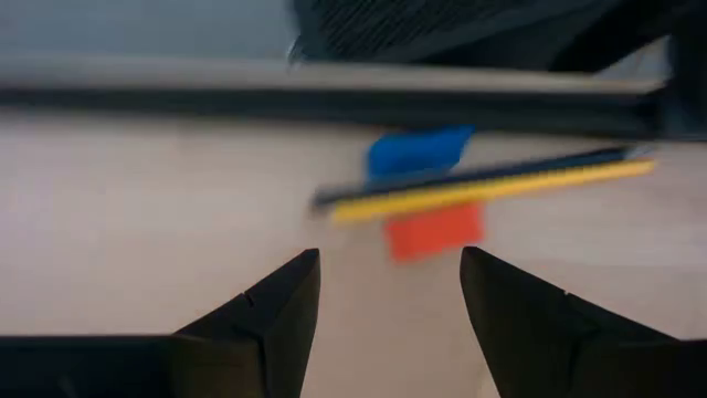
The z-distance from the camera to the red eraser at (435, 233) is 18.3 cm.
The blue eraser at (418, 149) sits 17.0 cm from the camera.
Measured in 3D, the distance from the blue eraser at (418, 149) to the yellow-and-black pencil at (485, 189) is 4.1 cm.
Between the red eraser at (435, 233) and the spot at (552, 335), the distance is 12.0 cm.
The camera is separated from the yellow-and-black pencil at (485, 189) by 17.9 cm.
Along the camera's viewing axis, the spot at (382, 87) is 17.2 cm out.
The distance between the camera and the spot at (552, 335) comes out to 6.4 cm.
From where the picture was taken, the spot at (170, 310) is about 18.7 cm away.
